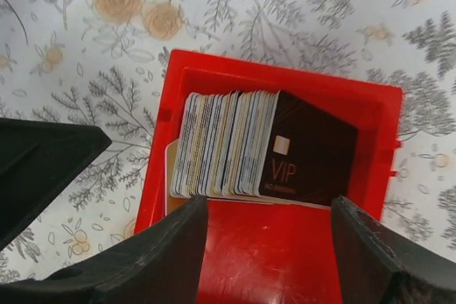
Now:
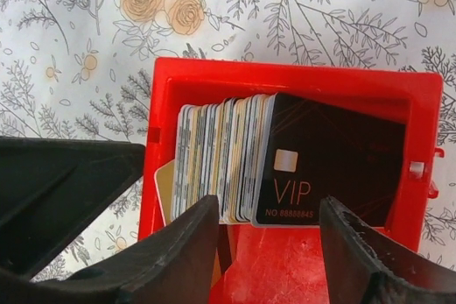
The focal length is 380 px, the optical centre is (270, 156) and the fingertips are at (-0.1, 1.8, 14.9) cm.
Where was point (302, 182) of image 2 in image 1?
[291, 164]
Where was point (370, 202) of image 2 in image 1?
[330, 187]
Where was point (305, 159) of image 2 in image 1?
[293, 145]
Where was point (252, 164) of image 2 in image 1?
[253, 146]
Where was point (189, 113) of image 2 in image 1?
[196, 100]
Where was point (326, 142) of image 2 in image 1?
[310, 131]
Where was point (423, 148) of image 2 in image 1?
[388, 144]
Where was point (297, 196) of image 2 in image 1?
[286, 175]
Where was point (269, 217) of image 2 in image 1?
[267, 190]
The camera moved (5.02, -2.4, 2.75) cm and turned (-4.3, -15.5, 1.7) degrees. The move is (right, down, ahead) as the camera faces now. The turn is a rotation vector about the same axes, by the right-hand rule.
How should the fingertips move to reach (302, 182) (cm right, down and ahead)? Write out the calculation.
Same point in image 1: (291, 164)
Lens distortion: small
Without the rotation = (291, 164) rotated by (4.3, 15.5, -1.7) degrees = (398, 133)
Disparity in x = 398 - 302 = 96 px
Pixels from centre = 398 - 270 = 128 px
Depth = (focal length * move right - pixels from centre * move ahead) / disparity = (380 * 5.02 - 128 * 2.75) / 96 = (1907.6 - 352) / 96 = 1555.6 / 96 = 16.2 cm
Right of the camera = (x - centre x) * depth / focal length = (302 - 270) * 16.2 / 380 = 1.4 cm
Down from the camera = (y - centre y) * depth / focal length = (182 - 156) * 16.2 / 380 = 1.1 cm
Offset = (right, down, depth) - fingertips = (1.4, 1.1, 16.2) - (-0.1, 1.8, 14.9) = (1.5, -0.7, 1.3) cm
Would closing now pinch that exact spot? maybe
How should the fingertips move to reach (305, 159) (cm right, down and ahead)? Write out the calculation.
Same point in image 1: (293, 145)
Lens distortion: small
Without the rotation = (293, 145) rotated by (4.3, 15.5, -1.7) degrees = (400, 112)
Disparity in x = 400 - 305 = 95 px
Pixels from centre = 400 - 270 = 130 px
Depth = (focal length * move right - pixels from centre * move ahead) / disparity = (380 * 5.02 - 130 * 2.75) / 95 = (1907.6 - 357.5) / 95 = 1550.1 / 95 = 16.3 cm
Right of the camera = (x - centre x) * depth / focal length = (305 - 270) * 16.3 / 380 = 1.5 cm
Down from the camera = (y - centre y) * depth / focal length = (159 - 156) * 16.3 / 380 = 0.1 cm
Offset = (right, down, depth) - fingertips = (1.5, 0.1, 16.3) - (-0.1, 1.8, 14.9) = (1.6, -1.7, 1.4) cm
Would closing now pinch that exact spot? no
